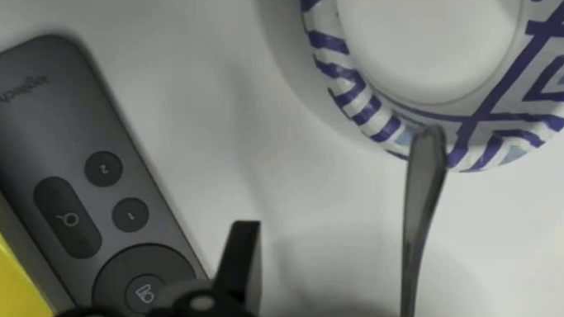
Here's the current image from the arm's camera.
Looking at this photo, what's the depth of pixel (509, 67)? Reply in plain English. The camera is 0.277 meters from pixel (509, 67).
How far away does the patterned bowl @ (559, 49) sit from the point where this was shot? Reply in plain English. It's 0.267 meters away.
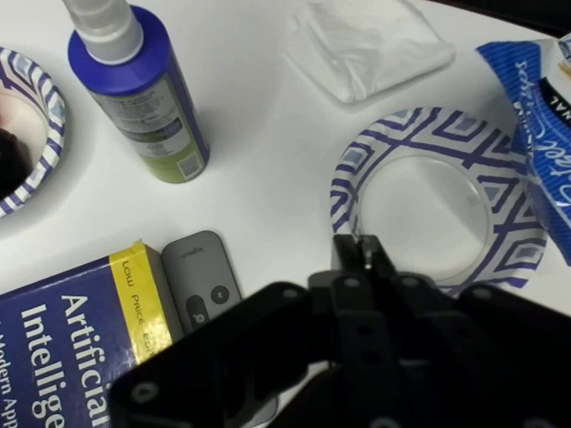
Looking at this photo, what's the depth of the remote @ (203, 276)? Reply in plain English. The camera is 0.314 meters from the remote @ (203, 276).
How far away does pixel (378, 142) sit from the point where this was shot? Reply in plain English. It's 0.329 meters away.
